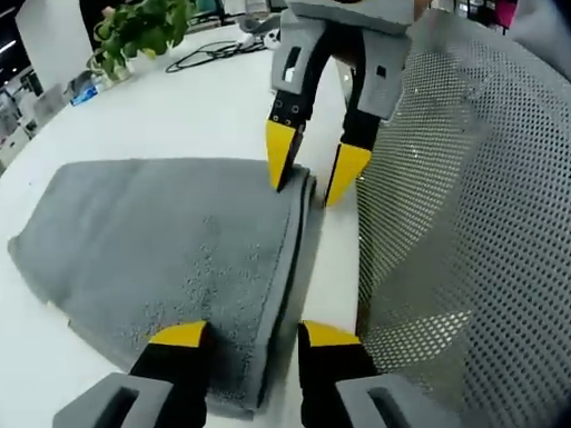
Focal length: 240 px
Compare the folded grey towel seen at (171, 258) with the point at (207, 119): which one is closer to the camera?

folded grey towel seen at (171, 258)

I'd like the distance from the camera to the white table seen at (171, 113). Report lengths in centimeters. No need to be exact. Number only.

32

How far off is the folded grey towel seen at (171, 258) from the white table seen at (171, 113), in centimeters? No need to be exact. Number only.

28

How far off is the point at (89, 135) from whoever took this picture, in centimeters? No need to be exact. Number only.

34

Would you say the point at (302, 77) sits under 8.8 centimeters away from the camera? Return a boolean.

false

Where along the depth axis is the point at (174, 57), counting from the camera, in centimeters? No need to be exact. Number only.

68

